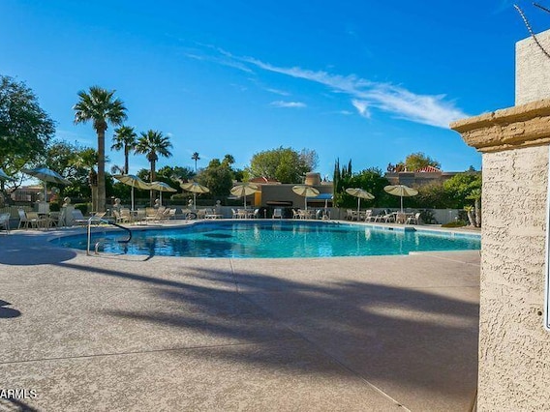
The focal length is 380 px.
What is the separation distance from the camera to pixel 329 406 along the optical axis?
2.27 m

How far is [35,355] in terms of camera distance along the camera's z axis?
295 cm

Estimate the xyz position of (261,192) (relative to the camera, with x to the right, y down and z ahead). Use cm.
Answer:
(-122, -122, 3526)

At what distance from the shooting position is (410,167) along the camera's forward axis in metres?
64.6

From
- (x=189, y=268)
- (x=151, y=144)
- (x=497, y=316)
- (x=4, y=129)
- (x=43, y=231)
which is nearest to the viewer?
(x=497, y=316)

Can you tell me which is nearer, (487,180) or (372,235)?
(487,180)

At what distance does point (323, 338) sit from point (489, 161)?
2.33 m

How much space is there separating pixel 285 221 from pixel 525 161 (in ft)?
76.3

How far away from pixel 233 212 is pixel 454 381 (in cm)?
2411

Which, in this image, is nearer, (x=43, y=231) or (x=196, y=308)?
(x=196, y=308)

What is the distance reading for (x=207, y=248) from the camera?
13.3m

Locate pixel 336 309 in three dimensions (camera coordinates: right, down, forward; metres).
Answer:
(0.72, 1.22, 4.40)

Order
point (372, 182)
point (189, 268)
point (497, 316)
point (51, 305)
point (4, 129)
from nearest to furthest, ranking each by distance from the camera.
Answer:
1. point (497, 316)
2. point (51, 305)
3. point (189, 268)
4. point (4, 129)
5. point (372, 182)

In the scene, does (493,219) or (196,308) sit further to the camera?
(196,308)

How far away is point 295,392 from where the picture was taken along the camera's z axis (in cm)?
244

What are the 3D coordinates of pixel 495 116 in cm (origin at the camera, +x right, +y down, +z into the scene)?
(94, -38, 159)

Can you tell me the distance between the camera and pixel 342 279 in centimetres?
604

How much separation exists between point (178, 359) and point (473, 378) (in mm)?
2171

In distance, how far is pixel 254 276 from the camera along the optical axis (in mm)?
6147

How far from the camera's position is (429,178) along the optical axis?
35167 mm

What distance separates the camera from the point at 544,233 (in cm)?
145

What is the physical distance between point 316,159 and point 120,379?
2327 inches

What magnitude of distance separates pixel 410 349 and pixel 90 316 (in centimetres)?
316
